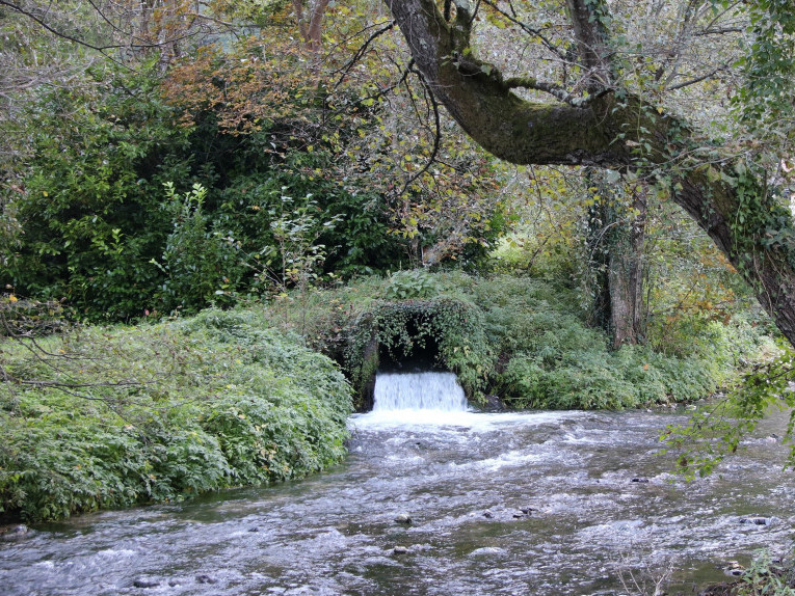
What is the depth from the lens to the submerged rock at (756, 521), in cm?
759.4
